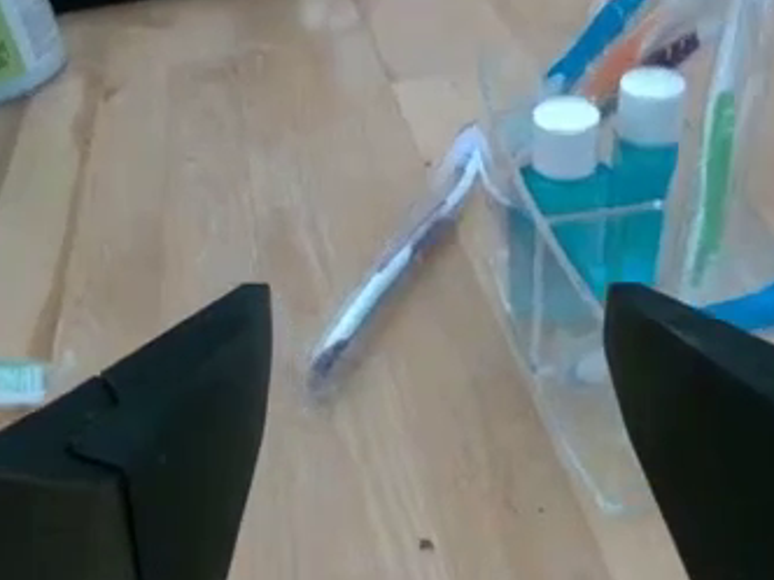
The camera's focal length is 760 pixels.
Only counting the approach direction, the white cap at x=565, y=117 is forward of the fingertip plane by fourteen centimetres.
